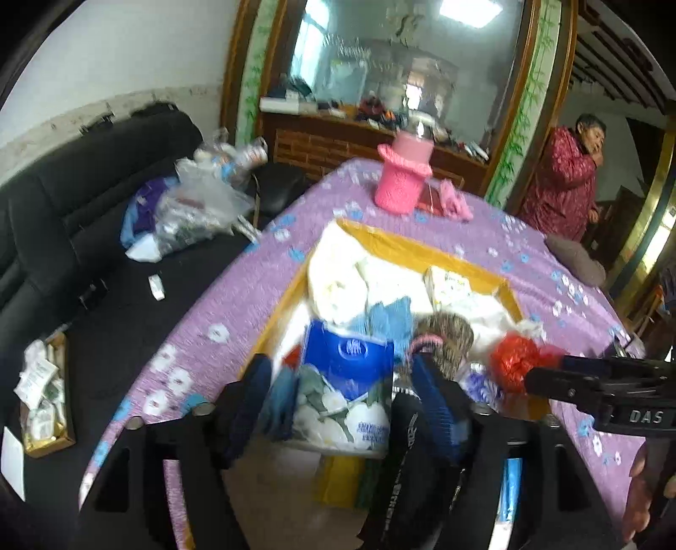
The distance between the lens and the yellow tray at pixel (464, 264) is 29 cm.
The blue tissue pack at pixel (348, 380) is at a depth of 14 cm.
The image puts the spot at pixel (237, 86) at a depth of 103 cm.
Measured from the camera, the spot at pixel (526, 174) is 104 cm away.
